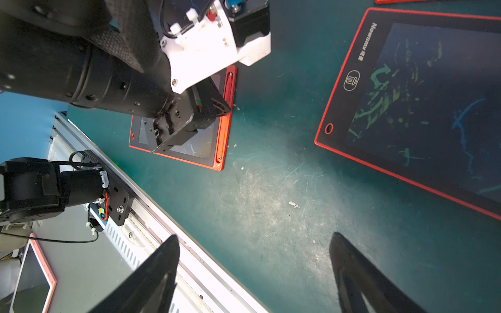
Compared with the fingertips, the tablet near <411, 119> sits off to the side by 15.2 centimetres to the right.
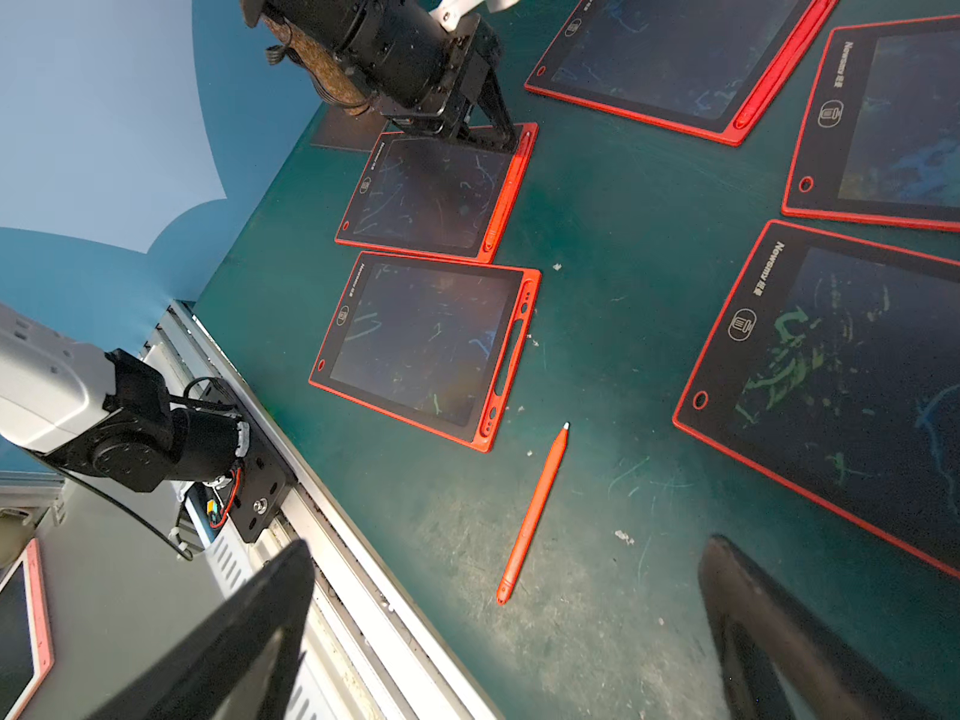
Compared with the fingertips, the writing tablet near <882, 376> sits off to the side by 21.0 centimetres to the right.
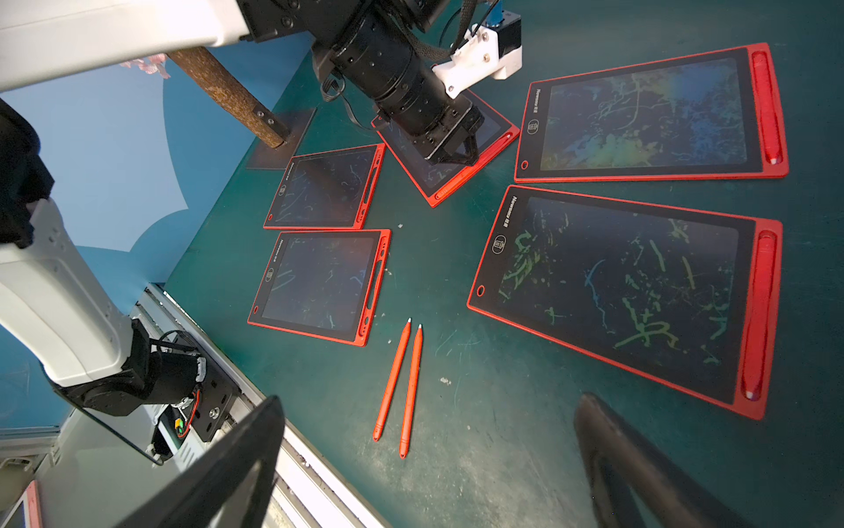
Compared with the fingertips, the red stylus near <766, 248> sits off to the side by 27.1 centimetres to the right.
